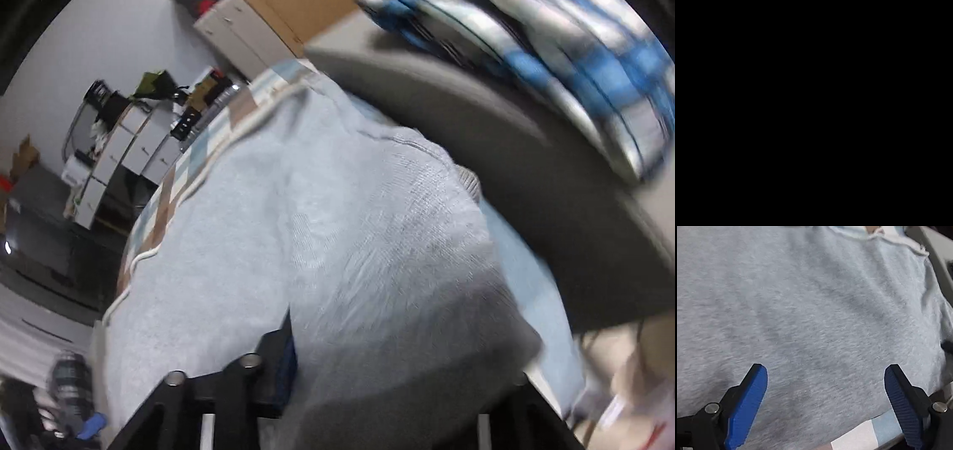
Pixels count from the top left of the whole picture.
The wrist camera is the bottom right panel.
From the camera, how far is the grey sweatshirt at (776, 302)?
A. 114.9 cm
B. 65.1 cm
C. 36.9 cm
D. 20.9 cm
D

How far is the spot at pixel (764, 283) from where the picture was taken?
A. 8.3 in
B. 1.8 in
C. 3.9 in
A

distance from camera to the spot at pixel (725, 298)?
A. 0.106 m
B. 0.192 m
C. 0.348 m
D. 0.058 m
B

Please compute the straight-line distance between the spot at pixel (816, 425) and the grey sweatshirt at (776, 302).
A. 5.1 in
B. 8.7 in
A

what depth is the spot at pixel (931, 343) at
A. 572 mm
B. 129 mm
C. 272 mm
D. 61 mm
C

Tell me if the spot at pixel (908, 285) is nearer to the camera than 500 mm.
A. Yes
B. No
A

